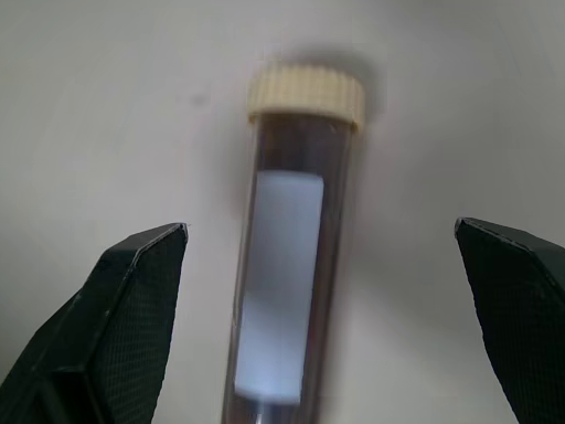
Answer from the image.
### Does the gap between the lens and the spot at pixel (273, 182) exceed 4.9 centimetres? Answer yes or no.
yes

### What's the z-distance of the spot at pixel (214, 136) from the camera? A rough figure will do. Spell it out.
fourteen centimetres

### Estimate depth: the spot at pixel (142, 285). A rough figure will do. Spell it out.
seven centimetres

### What's the depth to the spot at pixel (308, 171)? A rough figure will do. Spell it out.
twelve centimetres

### At what distance from the camera does the spot at pixel (289, 137) appear? A rough figure will do. Spell it out.
twelve centimetres

### Range to the spot at pixel (295, 352)? A rough figure will do. Spell it out.
twelve centimetres

### How far is the spot at pixel (503, 282) from where the picture was taken? A rough figure will do. Spell it out.
eight centimetres

### what is distance between the spot at pixel (295, 352) and the spot at pixel (503, 282)
A rough figure will do. Spell it out.
six centimetres

